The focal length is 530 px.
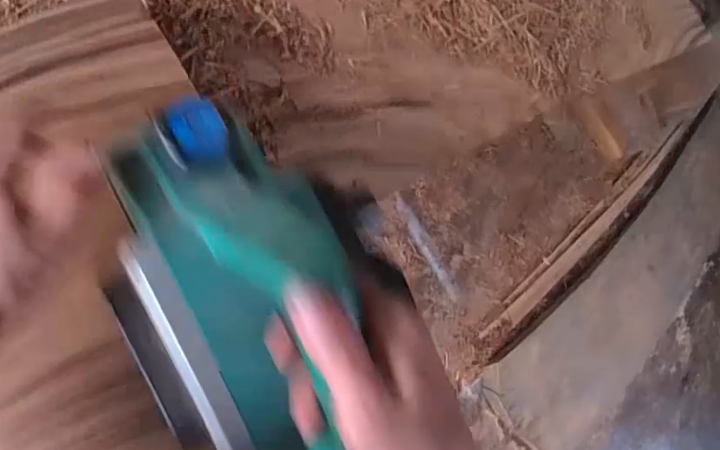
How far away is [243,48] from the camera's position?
48.9cm

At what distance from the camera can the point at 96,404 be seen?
32.8 centimetres

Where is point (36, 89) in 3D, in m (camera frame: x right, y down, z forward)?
(-0.240, -0.119, 0.355)

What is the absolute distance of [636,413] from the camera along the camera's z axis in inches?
76.20

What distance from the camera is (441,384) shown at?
0.236 meters

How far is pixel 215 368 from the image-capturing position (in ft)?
0.918

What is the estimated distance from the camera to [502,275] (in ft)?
5.580

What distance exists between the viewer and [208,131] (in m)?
0.290

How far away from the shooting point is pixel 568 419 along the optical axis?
170.0cm

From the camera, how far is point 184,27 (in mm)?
469
